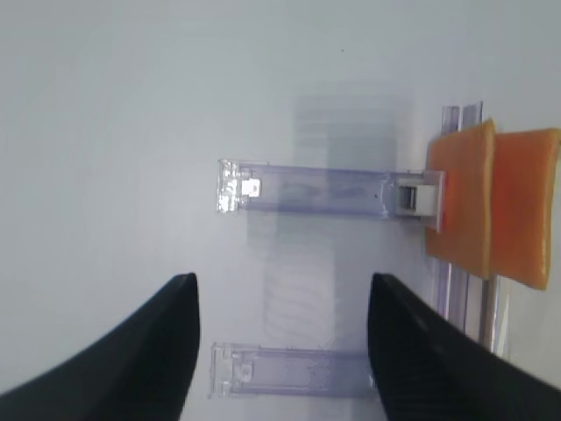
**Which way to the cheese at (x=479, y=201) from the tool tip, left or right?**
Should be right.

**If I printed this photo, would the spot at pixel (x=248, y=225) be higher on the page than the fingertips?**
Yes.

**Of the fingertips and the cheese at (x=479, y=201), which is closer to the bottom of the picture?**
The fingertips are nearer the bottom of the picture than the cheese at (x=479, y=201).

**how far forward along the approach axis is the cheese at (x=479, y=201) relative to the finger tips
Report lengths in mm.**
I'd say 111mm.

